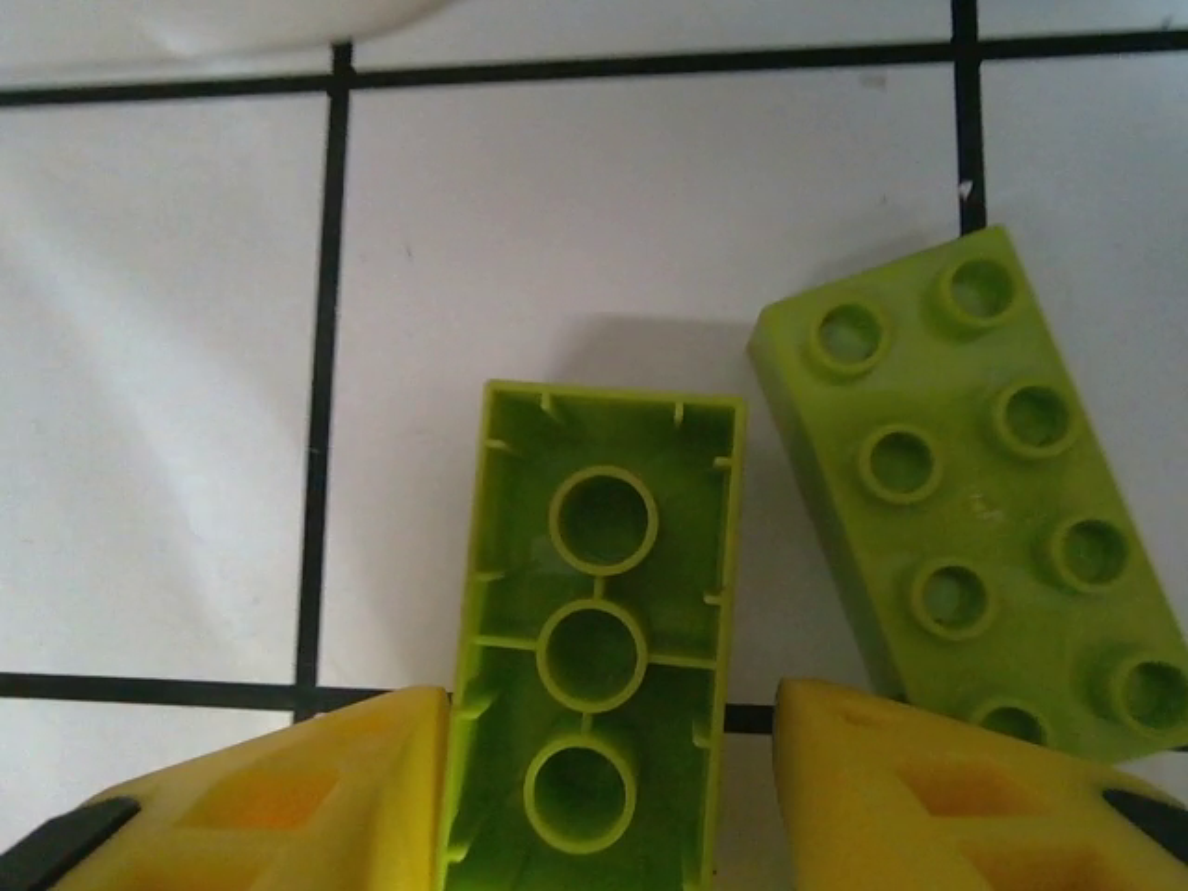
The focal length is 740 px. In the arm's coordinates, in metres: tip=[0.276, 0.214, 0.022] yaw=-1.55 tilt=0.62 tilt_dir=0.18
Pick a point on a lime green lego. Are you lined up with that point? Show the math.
Lime green lego: at (596, 611)
Where the gripper would land if lowered vertically: (609, 723)
Gap right in the picture ≈ -0.002 m
Gap up in the picture ≈ 0.014 m
Picture right, in the arm's axes = (cos(yaw), sin(yaw)) = (cos(-1.55), sin(-1.55)) = (0.021, -1.000)
Picture up, in the arm's axes = (-sin(yaw), cos(yaw)) = (1.000, 0.021)
Move = gap right · picture right + gap up · picture up = -0.002 · (0.021, -1.000) + 0.014 · (1.000, 0.021) = (0.014, 0.002) m
New position = tip + move = (0.276, 0.214) + (0.014, 0.002) = (0.290, 0.216) m
Distance to move = √(0.014² + 0.002²) = 0.014 m
Lined up (within 0.02 m)? 0.014 < 0.02, so yes
